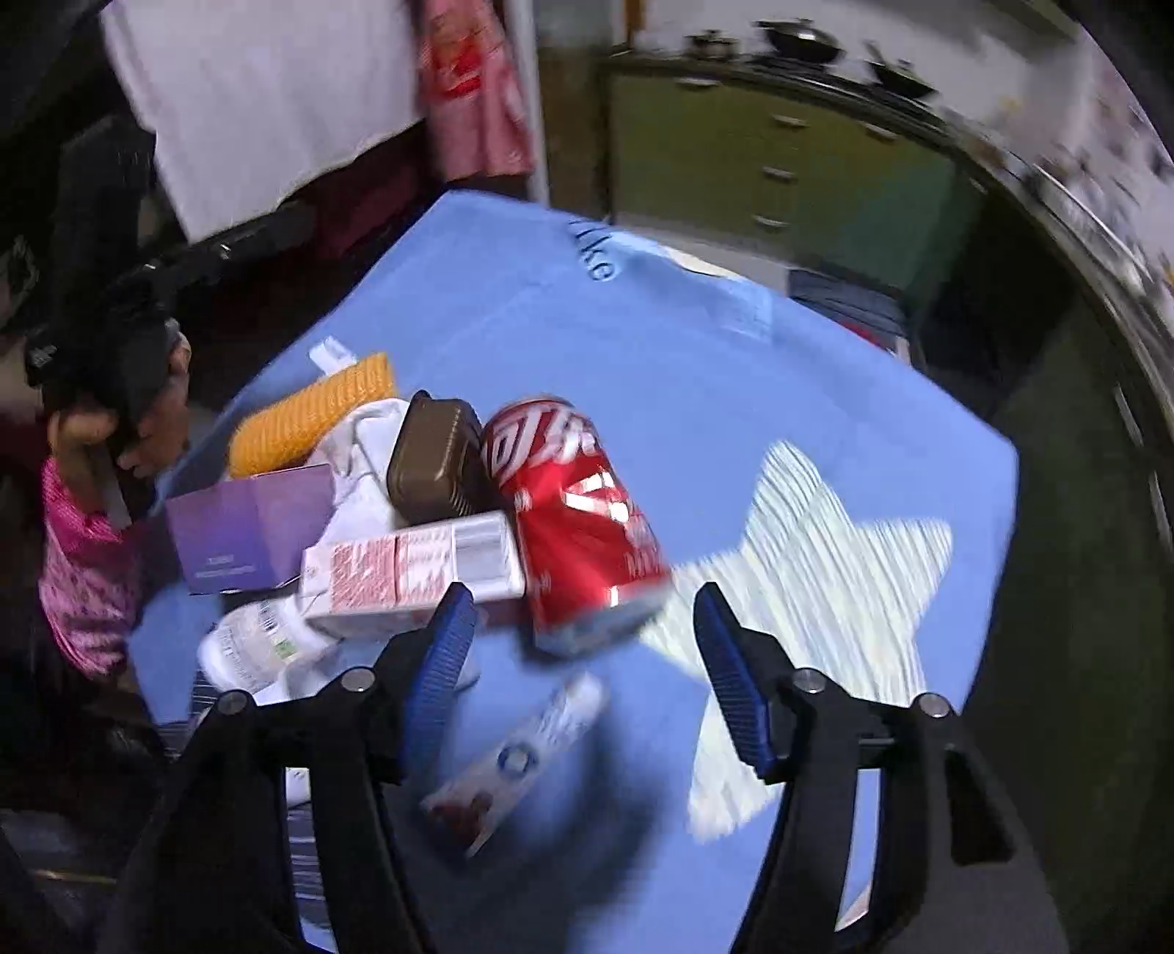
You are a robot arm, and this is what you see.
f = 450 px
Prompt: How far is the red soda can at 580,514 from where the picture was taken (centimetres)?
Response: 17.1 cm or so.

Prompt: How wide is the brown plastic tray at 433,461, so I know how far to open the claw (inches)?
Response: Around 1.7 in, I'd say.

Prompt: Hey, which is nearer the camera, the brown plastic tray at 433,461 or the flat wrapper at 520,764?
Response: The flat wrapper is nearer.

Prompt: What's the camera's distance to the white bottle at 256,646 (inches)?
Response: The camera is 6.7 in from the white bottle at 256,646.

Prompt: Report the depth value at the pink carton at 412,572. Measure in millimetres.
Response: Close to 178 mm.

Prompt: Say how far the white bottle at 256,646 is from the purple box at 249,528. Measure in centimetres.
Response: My estimate is 6.2 cm.

